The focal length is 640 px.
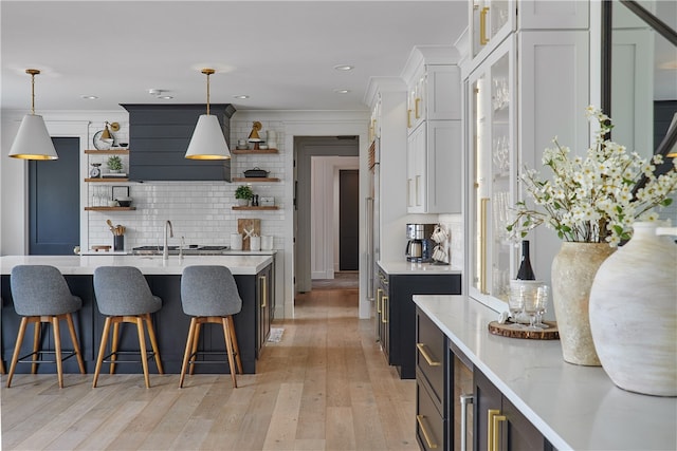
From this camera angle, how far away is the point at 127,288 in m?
4.70

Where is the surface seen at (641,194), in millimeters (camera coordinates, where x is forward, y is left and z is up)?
(1679, -793, 80)

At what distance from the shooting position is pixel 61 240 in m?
8.46

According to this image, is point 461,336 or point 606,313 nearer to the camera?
point 606,313

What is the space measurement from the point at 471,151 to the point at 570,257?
1370mm

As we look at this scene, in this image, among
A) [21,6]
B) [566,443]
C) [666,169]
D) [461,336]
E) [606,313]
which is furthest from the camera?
[21,6]

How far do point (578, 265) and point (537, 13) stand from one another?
111 cm

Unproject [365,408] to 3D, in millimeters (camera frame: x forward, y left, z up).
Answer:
(4273, -180, -1218)

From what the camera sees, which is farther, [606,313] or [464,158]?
[464,158]

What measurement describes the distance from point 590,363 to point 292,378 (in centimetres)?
350

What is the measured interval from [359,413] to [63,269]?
2.56m

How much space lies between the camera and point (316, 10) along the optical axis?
13.7 feet

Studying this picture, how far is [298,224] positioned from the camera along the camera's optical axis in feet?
32.6

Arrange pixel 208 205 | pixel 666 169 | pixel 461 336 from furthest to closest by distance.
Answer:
pixel 208 205
pixel 461 336
pixel 666 169

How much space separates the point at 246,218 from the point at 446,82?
385 centimetres

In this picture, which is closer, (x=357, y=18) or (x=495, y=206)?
(x=495, y=206)

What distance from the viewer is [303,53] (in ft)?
17.4

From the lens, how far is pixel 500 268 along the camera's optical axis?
110 inches

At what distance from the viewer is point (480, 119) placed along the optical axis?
3.02 metres

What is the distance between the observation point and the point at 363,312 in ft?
26.6

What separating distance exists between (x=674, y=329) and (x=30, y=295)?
175 inches

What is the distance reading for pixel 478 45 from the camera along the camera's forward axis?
305 centimetres

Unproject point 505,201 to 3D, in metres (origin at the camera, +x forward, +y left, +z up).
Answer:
(2.70, -0.70, 0.10)
